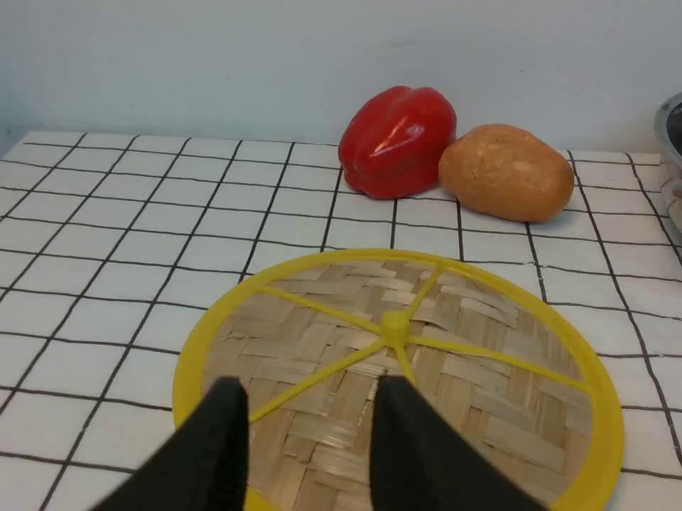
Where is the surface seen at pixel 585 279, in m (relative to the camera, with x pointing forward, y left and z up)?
(0.416, -0.153, -0.016)

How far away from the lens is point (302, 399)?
28.9 centimetres

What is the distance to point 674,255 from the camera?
0.441m

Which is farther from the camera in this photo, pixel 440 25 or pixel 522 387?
pixel 440 25

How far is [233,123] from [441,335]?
1.069 ft

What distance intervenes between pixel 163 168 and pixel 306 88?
0.454ft

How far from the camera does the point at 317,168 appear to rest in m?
0.527

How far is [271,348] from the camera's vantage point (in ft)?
1.042

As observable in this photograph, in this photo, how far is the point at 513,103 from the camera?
1.798 ft

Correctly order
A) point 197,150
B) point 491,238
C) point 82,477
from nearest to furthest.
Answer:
1. point 82,477
2. point 491,238
3. point 197,150

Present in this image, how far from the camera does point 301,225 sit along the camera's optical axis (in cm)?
45.6

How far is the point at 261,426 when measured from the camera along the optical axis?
0.281 meters

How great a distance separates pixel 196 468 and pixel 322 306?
260 millimetres

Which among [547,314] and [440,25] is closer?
[547,314]

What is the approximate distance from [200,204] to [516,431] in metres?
0.286

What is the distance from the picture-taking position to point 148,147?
547mm

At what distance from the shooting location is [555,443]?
11.23 inches

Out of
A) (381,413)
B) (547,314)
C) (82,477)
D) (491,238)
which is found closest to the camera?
(381,413)

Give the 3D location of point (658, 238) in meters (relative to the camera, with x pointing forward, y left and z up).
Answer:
(0.458, -0.217, 0.012)

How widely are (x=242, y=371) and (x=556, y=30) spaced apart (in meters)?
0.376

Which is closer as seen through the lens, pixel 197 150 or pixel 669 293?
pixel 669 293

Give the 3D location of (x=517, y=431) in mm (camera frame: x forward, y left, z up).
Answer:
(285, -77, -77)

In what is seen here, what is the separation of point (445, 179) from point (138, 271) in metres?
0.225
